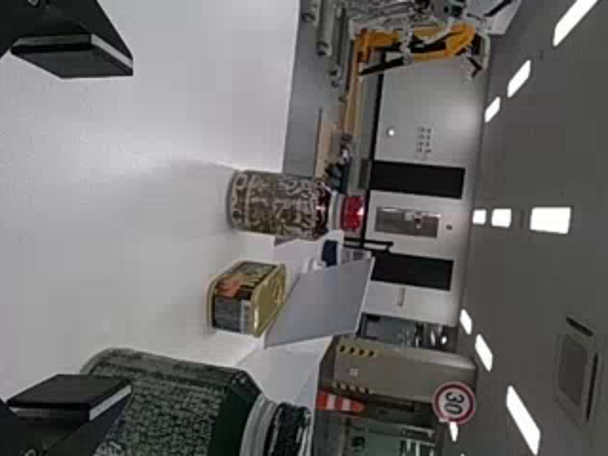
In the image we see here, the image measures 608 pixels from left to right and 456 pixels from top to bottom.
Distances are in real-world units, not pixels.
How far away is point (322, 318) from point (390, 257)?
10090 millimetres

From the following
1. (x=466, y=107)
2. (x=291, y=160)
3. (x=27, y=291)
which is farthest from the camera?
(x=466, y=107)

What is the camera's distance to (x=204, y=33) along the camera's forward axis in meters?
0.358

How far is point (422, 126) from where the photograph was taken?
10199 millimetres

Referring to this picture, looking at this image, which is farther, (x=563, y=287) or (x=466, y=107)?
(x=466, y=107)

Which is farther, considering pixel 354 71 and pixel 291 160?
pixel 354 71

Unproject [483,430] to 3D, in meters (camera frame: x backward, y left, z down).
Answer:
(-6.602, -2.979, 3.363)

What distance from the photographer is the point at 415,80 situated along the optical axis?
401.66 inches

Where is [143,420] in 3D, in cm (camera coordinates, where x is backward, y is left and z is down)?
(-22.7, 8.6, 10.4)

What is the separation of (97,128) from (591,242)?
4.433 metres

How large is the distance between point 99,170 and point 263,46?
310mm

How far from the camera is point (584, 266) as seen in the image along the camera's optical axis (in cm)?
376.8

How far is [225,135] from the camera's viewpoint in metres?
0.416

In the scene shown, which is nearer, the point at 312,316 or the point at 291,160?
the point at 312,316

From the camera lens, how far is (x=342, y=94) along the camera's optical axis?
562.4 cm

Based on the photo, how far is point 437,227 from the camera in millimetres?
10378

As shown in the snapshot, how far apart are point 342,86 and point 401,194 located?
5583 mm

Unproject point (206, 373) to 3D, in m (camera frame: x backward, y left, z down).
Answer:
(-0.246, 0.057, 0.086)

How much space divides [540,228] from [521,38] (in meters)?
4.486

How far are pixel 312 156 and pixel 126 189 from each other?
168.85 inches

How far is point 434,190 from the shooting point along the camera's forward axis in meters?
10.329

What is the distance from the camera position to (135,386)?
0.238m

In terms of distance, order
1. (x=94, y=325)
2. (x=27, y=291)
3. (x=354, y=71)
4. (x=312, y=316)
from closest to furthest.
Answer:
1. (x=27, y=291)
2. (x=94, y=325)
3. (x=312, y=316)
4. (x=354, y=71)
